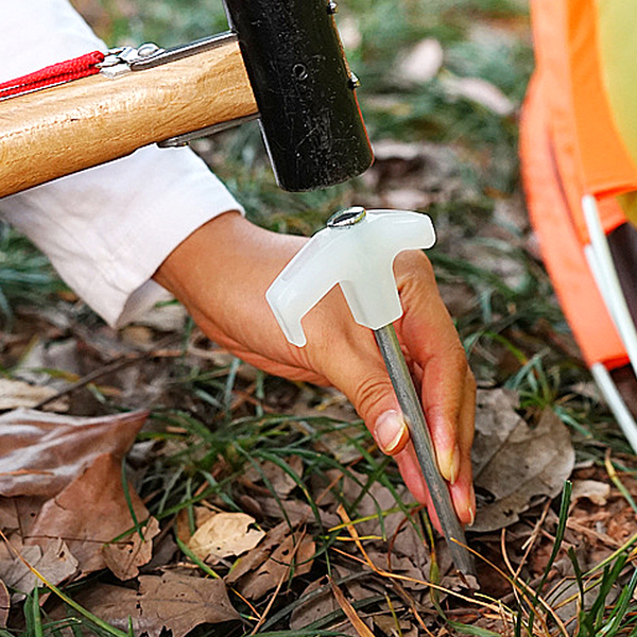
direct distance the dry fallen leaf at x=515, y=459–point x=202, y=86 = 202 millimeters.
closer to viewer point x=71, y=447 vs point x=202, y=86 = Point x=202, y=86.
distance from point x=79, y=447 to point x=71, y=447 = 3 millimeters.
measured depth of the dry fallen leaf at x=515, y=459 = 526 millimeters.
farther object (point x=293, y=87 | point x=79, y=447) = Point x=79, y=447.
